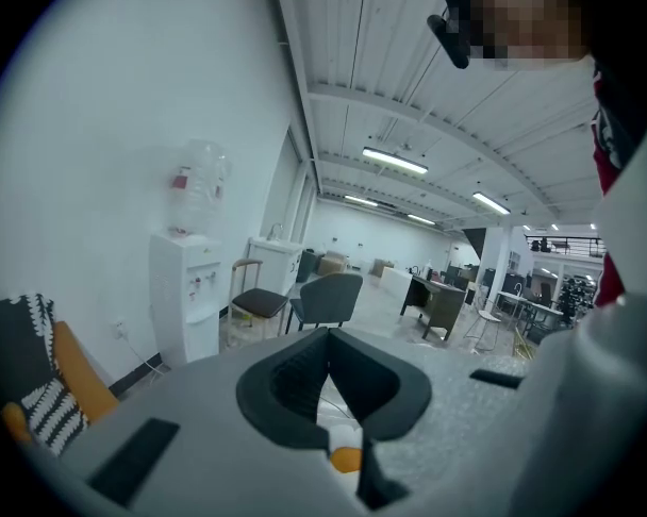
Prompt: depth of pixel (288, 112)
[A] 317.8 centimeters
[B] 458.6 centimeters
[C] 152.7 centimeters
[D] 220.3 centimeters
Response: C

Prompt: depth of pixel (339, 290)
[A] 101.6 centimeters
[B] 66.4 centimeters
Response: A

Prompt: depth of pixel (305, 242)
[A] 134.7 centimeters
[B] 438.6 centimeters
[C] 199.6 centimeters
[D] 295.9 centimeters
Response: B

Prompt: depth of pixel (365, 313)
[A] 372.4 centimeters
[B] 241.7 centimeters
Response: B

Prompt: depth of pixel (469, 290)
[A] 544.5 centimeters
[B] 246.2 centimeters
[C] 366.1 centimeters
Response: C

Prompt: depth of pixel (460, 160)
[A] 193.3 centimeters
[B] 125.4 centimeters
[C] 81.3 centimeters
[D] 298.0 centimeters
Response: A

